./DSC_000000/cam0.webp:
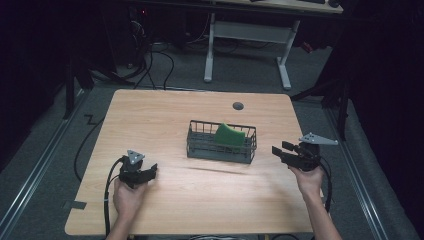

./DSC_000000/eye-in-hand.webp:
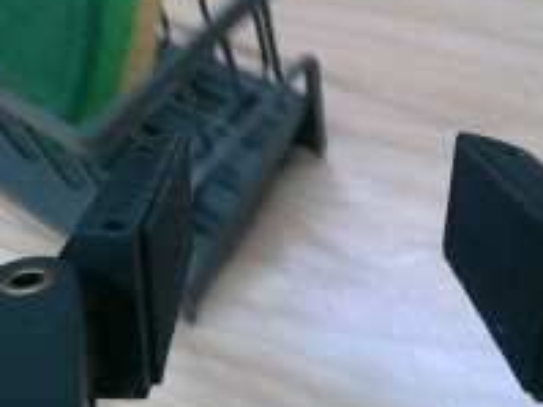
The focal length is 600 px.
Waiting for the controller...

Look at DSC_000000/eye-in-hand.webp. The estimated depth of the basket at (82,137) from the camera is 15 centimeters.
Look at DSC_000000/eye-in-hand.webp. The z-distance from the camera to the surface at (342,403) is 20 centimeters.
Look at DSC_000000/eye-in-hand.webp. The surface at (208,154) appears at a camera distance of 22 centimeters.
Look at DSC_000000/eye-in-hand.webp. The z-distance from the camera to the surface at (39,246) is 25 centimeters.
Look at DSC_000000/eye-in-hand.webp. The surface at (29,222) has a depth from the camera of 26 centimeters.
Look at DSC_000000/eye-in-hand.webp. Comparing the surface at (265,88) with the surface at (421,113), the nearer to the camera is the surface at (265,88).
